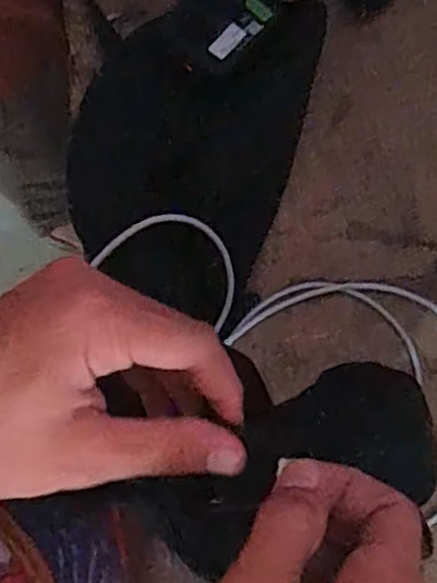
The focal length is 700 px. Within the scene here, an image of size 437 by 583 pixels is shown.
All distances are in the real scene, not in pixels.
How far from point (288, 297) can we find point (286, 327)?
0.022 m

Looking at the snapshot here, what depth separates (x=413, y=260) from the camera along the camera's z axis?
52.0 cm

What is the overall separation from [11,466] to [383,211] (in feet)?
1.196

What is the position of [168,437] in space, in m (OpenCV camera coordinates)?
(-0.018, 0.054, 0.267)

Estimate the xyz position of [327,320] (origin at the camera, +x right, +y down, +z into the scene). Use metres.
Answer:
(0.080, 0.021, 0.511)

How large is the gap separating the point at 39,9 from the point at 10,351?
45.4 cm

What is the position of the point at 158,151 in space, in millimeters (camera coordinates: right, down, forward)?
(-50, -116, 577)

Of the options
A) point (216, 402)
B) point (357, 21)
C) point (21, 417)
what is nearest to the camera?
point (21, 417)

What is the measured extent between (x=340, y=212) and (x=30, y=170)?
1.284 feet

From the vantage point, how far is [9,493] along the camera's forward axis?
0.845 ft

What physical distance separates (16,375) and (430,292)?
35.3cm

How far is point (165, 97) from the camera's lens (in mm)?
557

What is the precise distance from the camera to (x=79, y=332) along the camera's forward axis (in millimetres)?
252

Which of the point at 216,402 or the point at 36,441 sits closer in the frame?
the point at 36,441

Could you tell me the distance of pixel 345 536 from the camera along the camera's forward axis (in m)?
0.255

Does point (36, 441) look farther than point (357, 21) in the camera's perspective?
No

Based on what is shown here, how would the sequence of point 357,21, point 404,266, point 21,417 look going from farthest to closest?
point 357,21 → point 404,266 → point 21,417

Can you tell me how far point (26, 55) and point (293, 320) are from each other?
354mm

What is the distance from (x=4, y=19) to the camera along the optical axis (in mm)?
597

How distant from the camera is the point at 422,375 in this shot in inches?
19.59

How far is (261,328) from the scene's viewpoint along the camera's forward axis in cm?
50.7

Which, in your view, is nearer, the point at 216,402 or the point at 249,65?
the point at 216,402

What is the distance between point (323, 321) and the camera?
51.1cm
